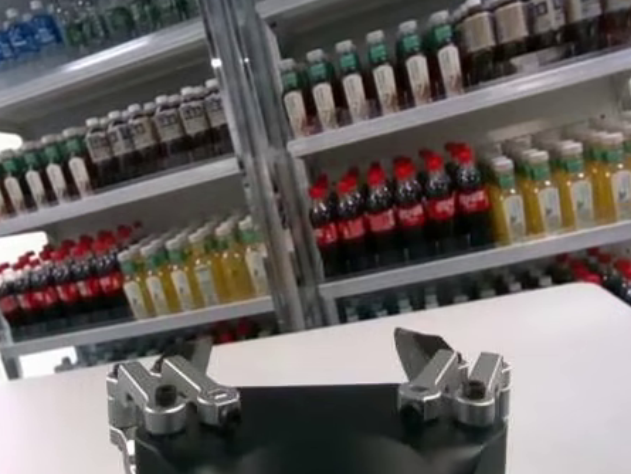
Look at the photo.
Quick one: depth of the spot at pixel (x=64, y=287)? 128.2 centimetres
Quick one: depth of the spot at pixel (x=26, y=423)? 61.3 centimetres
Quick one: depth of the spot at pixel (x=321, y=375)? 55.7 centimetres
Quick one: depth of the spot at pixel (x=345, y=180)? 118.8 centimetres
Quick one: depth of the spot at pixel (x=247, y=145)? 104.0 centimetres
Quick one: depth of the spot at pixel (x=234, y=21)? 100.7 centimetres
